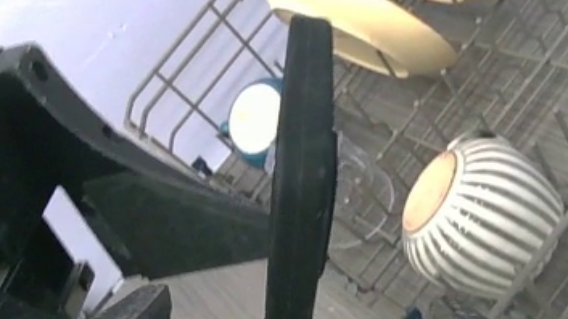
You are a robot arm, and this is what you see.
Q: How far should the jaws open to grab the striped bowl at x=483, y=210? Use inches. Round it. Don't use digits.
A: four inches
